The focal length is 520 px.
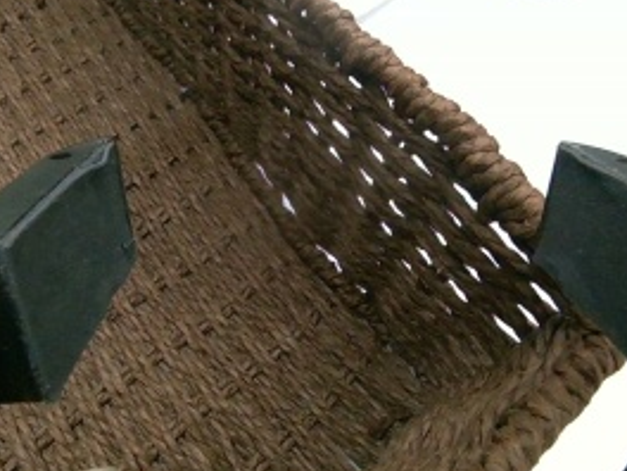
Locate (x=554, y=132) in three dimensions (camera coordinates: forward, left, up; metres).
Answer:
(0.284, -0.133, 0.057)

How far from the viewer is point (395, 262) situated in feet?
0.568

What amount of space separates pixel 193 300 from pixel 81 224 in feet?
0.438

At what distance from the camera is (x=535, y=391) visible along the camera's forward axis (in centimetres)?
9.6

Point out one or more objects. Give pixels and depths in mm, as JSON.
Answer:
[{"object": "woven wall", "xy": [421, 155], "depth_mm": 133}]

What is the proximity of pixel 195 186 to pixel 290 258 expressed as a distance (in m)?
0.055

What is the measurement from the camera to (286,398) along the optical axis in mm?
200

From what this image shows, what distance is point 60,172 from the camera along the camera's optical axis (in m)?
0.081

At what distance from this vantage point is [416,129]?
0.417ft

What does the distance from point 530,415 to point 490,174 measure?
0.167ft

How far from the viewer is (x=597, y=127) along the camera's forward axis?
0.289 meters

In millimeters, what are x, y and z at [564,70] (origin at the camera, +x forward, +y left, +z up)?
(307, -151, 99)

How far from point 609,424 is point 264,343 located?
0.145 m

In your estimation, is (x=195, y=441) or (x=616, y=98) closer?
(x=195, y=441)

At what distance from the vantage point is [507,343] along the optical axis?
5.61 inches

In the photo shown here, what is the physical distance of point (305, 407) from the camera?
0.652 ft

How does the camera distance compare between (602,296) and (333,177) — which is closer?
(602,296)

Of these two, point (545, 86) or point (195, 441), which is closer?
point (195, 441)
